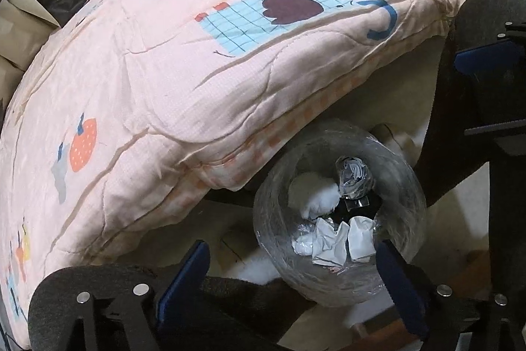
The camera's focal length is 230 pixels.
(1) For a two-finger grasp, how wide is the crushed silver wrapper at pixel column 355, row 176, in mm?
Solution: 59 mm.
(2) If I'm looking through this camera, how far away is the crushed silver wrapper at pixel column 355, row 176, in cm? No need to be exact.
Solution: 38 cm.
